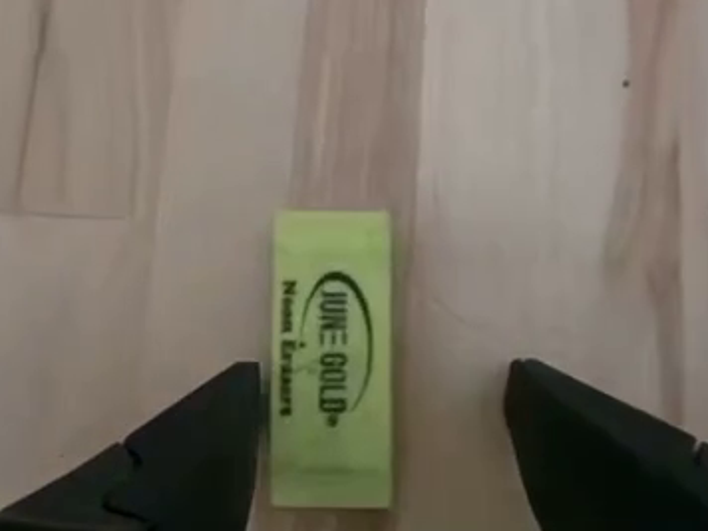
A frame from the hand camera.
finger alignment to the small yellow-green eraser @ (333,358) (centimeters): 0.9 to the left, then 0.7 up
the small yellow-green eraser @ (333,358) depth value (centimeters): 10.3
